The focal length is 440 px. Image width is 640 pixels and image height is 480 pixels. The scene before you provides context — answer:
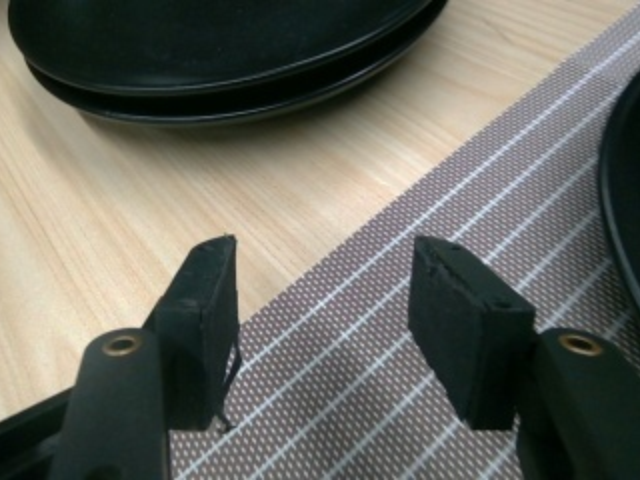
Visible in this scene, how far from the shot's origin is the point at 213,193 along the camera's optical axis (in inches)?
6.72

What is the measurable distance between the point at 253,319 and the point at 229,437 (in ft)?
0.118

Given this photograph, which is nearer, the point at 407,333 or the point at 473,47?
the point at 407,333

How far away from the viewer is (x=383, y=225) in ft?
0.514

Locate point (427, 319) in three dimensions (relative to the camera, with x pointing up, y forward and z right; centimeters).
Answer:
(-1.6, 8.8, 2.1)

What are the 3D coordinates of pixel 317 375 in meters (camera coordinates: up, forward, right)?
(-0.040, 0.130, -0.001)

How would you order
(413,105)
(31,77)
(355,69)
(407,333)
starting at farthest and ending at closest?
(31,77) > (413,105) > (355,69) > (407,333)

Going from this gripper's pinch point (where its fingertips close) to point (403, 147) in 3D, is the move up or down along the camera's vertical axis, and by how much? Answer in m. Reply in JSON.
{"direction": "up", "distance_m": 0.044}

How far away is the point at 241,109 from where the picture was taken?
154mm

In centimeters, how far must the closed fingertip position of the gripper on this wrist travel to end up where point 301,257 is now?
4.0

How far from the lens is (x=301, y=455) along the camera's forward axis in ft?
0.388

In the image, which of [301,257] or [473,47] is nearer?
[301,257]

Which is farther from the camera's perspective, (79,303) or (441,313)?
(79,303)

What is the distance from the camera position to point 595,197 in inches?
6.18

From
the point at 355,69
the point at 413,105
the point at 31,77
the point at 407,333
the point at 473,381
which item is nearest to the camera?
the point at 473,381

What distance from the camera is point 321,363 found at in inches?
5.17

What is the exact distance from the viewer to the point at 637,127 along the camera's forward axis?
0.147 metres

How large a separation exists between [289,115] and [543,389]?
0.155 m

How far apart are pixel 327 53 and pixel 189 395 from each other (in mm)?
123

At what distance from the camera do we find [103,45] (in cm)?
19.5

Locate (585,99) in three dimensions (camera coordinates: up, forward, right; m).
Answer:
(0.057, 0.183, 0.107)

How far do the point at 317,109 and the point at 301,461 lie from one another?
139 mm

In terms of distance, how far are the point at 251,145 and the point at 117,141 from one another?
0.063m

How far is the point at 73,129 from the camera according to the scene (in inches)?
7.81

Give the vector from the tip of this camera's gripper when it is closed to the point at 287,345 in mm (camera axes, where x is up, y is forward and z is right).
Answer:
(-26, 22, -11)

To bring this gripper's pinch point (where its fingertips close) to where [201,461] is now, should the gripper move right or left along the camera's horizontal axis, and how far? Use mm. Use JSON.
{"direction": "left", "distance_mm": 33}

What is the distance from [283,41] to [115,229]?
0.109 metres
